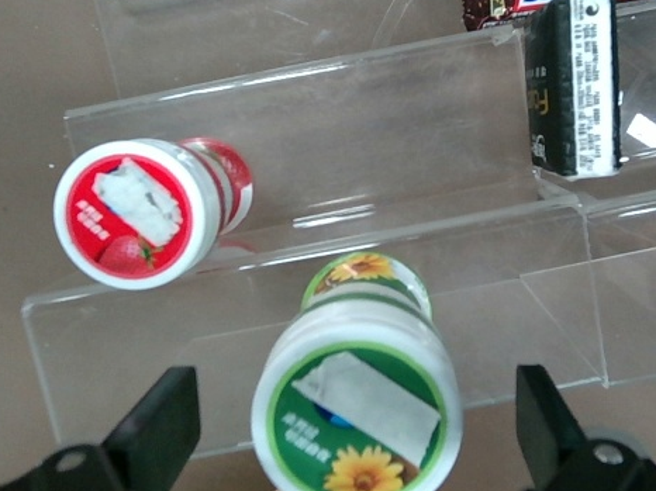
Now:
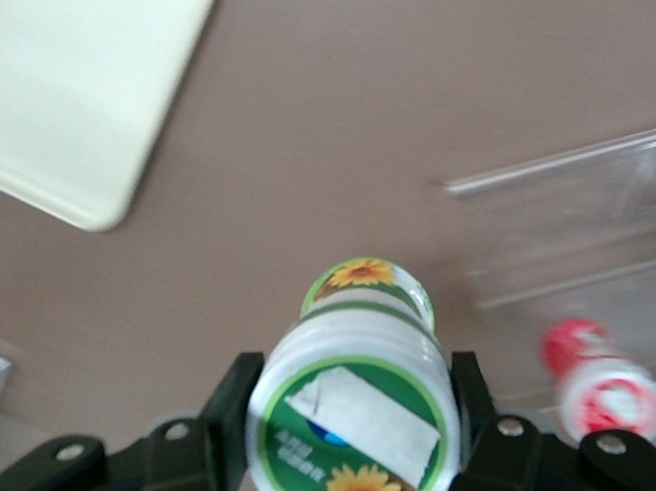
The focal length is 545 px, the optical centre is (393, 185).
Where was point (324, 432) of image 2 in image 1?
moved
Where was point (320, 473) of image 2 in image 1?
moved
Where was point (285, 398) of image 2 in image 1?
moved
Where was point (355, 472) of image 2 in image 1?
moved
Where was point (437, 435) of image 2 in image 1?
moved
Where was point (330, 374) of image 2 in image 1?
moved
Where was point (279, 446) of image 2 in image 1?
moved
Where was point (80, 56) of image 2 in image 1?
out of view
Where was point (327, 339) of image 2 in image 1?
moved
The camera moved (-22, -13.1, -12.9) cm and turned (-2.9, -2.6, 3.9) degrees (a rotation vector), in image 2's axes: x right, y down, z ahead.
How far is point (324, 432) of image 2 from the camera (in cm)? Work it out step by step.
Same point in image 1: it moved, so can't triangulate
Depth by eye ≈ 12.7 cm
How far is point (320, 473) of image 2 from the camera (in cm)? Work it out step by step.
Same point in image 1: it moved, so can't triangulate
Depth by eye ≈ 12.9 cm
